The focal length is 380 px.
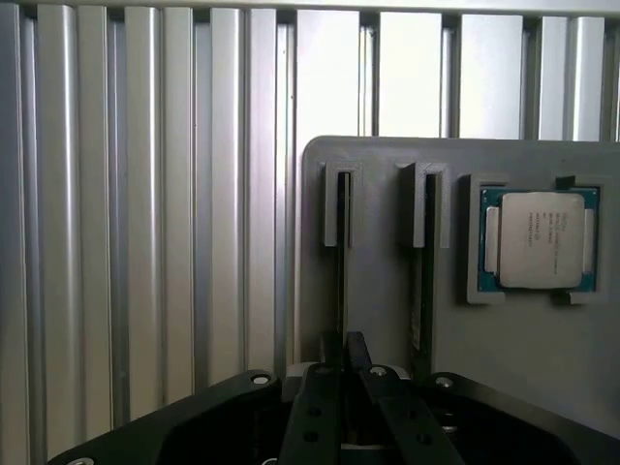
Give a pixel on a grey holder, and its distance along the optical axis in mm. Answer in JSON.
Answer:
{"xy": [378, 242], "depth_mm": 178}

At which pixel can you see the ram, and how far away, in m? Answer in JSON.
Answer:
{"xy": [341, 252], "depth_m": 0.164}

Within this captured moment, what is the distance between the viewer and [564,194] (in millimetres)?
165

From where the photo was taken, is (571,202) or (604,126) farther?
(604,126)

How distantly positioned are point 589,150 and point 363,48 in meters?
0.12

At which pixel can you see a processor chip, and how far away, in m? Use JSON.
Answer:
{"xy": [542, 240], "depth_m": 0.166}

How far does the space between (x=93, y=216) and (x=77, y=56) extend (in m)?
0.08

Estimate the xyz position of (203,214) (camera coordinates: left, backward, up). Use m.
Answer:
(0.051, -0.184, 0.011)

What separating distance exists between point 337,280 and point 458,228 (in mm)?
61

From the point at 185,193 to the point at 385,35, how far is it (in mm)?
122

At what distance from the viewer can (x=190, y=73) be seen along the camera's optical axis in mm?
181

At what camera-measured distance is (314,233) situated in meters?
0.18

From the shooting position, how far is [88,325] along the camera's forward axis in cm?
18.3

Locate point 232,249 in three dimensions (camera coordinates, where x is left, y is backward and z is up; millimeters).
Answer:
(37, -184, -6)

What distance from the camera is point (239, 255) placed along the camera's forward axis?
0.18m

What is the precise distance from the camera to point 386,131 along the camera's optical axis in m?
0.18

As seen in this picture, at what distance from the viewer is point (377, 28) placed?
0.18 m

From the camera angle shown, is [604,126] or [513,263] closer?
[513,263]

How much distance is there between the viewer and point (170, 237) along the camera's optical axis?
0.601 feet
